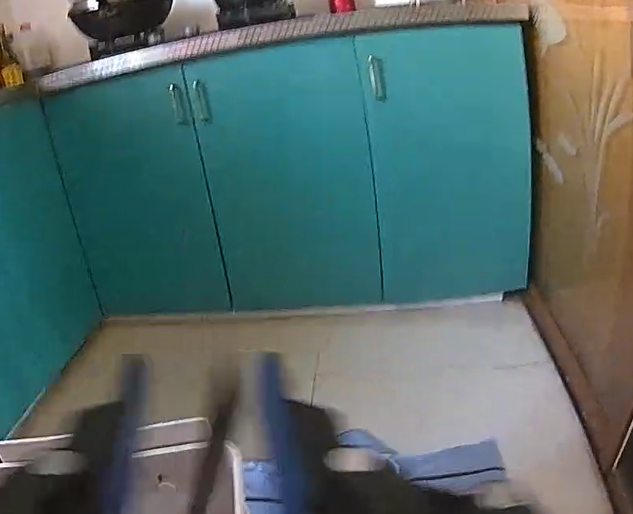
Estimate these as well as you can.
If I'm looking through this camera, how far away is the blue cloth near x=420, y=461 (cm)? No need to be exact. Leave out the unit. 37
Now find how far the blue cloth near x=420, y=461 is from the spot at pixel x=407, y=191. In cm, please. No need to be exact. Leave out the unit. 96
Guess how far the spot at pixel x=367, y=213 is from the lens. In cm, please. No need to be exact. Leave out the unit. 129
